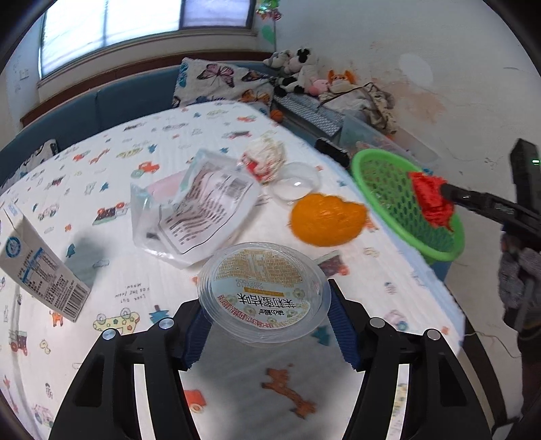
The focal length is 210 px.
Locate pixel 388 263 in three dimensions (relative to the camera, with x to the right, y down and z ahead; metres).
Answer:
(0.135, 0.037, 0.207)

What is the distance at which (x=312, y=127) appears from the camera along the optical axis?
1016mm

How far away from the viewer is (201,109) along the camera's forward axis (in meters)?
0.428

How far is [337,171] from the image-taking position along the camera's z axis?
306 mm

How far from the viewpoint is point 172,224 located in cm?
15.4

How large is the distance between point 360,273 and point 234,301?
14.6cm

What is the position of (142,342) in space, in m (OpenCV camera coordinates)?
(-0.051, 0.045, 0.063)

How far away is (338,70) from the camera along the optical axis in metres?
0.919

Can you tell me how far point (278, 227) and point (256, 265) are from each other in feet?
0.347

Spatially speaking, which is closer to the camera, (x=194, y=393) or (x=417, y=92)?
(x=194, y=393)

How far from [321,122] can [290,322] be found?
1077 millimetres

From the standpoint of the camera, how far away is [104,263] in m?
0.159

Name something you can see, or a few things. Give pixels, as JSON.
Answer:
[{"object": "table", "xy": [84, 162]}, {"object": "clear plastic cup", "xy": [263, 291]}]

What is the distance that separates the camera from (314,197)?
19.6 cm

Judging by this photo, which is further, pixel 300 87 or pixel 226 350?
pixel 300 87

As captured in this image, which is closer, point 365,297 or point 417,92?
point 365,297

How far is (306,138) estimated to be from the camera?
1042 millimetres

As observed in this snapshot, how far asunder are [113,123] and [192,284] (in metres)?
1.193
